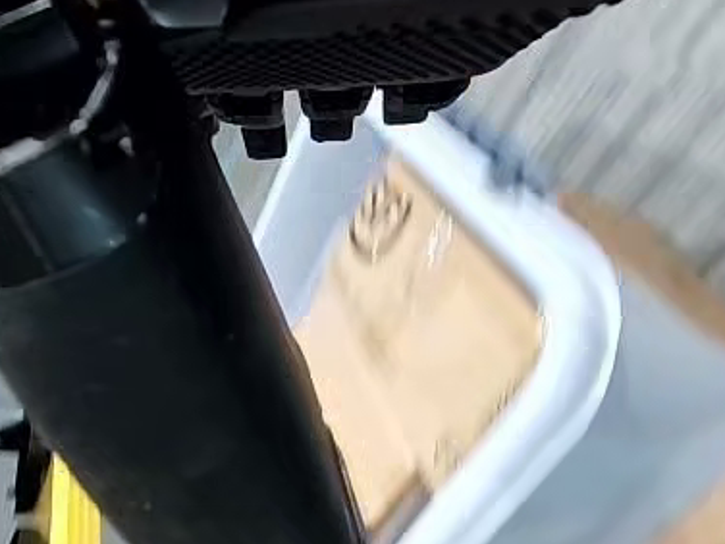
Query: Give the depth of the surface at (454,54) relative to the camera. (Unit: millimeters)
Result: About 71 millimeters.
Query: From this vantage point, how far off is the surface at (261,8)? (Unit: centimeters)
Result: About 5.6 centimeters.
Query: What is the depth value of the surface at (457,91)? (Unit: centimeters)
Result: About 10.1 centimeters.
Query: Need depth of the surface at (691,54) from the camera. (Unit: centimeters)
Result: About 79.9 centimeters.
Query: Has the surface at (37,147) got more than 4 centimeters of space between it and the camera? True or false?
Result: True.
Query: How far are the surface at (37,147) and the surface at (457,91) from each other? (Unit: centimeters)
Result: About 7.0 centimeters.
